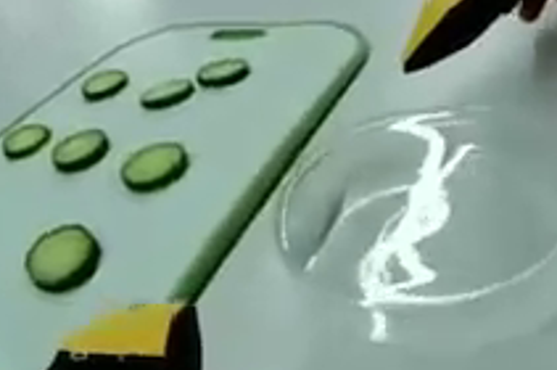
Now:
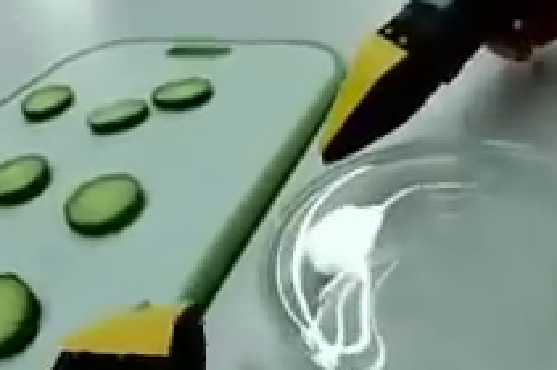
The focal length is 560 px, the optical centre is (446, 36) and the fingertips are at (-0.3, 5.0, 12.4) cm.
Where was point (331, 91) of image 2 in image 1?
[355, 63]
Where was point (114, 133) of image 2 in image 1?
[163, 108]
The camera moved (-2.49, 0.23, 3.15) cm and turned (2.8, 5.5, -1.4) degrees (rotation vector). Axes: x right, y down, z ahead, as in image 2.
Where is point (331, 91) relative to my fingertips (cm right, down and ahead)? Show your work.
Match in image 1: (355, 63)
Lens distortion: small
With the camera's turn undone = (355, 63) rotated by (-2.8, -5.5, 1.4) degrees = (297, 88)
Parallax in x = 297 - 331 = -34 px
Pixels from centre = 297 - 446 = -149 px
Depth = (focal length · move right - pixels from centre · move ahead) / parallax = (560 · (-2.49) - (-149) · 3.15) / (-34) = (-1394.4 - (-469.35)) / (-34) = -925.05 / (-34) = 27.2 cm
Right of the camera = (x - centre x) · depth / focal length = (331 - 446) · 27.2 / 560 = -5.6 cm
Down from the camera = (y - centre y) · depth / focal length = (91 - 36) · 27.2 / 560 = 2.7 cm
Offset = (right, down, depth) - fingertips = (-5.6, 2.7, 27.2) - (-0.3, 5.0, 12.4) = (-5.3, -2.3, 14.8) cm
Between the fingers? no
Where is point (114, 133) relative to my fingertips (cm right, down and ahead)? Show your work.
Match in image 1: (163, 108)
Lens distortion: too large to triangulate
Estimated depth ≈ 22.0 cm
Right of the camera ≈ -15.1 cm
Down from the camera ≈ 4.4 cm
Offset = (right, down, depth) - fingertips = (-15.1, 4.4, 22.0) - (-0.3, 5.0, 12.4) = (-14.8, -0.6, 9.6) cm
Between the fingers? no
